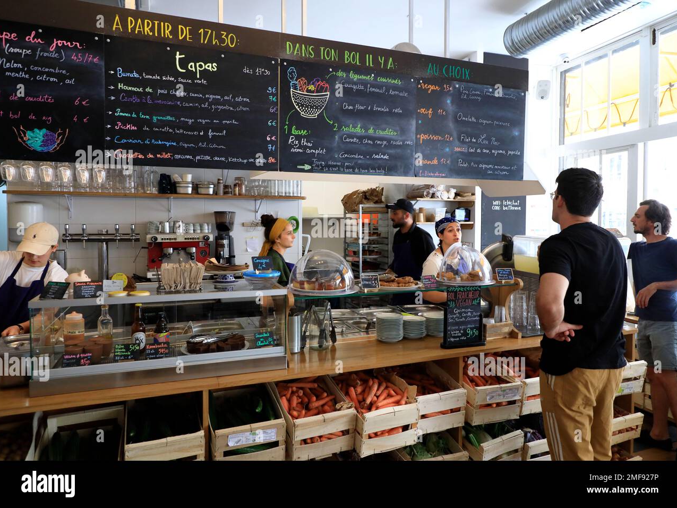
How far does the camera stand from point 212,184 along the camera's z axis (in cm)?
575

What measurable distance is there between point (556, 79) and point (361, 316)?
5914 millimetres

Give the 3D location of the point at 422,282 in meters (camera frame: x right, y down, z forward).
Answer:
(0.50, 0.17, 2.69)

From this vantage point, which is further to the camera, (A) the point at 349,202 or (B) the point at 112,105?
(A) the point at 349,202

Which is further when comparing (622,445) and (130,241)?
(130,241)

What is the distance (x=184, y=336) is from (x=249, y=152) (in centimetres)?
117

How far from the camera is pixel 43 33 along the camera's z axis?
2.30 metres

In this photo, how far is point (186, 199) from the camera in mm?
5865

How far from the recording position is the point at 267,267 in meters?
2.46

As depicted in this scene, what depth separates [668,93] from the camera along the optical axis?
5.22 metres

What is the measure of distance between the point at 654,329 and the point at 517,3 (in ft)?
12.1

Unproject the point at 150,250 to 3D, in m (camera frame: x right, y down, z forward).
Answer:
(-2.30, -0.05, 5.46)

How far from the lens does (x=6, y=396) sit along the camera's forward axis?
1906 mm

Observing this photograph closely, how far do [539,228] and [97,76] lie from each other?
21.9 feet

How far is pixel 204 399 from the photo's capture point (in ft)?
6.81

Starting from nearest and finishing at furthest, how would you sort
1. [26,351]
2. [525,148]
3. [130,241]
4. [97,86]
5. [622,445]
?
1. [26,351]
2. [97,86]
3. [622,445]
4. [130,241]
5. [525,148]

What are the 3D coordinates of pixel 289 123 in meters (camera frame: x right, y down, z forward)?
(-0.31, -0.83, 2.83)

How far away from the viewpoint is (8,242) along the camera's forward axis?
5.22 meters

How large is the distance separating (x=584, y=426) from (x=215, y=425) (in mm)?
1805

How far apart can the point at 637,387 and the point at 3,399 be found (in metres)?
3.66

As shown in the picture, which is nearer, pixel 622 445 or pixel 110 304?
pixel 110 304

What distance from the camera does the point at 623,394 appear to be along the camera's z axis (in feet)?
10.3

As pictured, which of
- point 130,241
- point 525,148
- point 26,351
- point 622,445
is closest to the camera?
point 26,351
